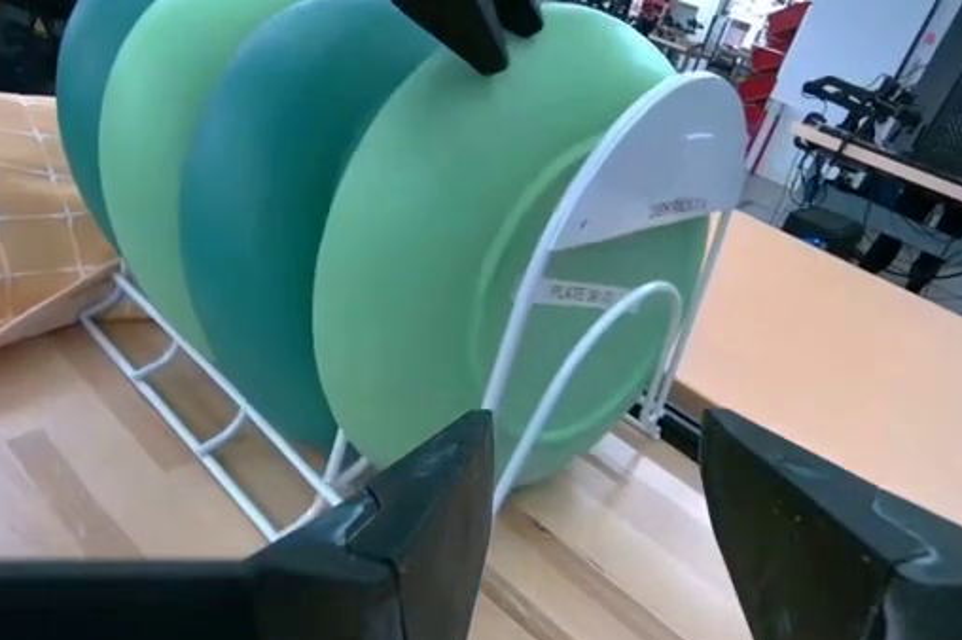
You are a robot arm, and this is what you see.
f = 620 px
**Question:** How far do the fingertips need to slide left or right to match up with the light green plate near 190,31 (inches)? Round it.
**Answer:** Left by 6 inches.

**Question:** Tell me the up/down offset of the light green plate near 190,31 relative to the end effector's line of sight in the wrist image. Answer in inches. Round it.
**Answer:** Up by 3 inches.

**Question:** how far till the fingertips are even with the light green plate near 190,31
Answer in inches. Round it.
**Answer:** 6 inches.

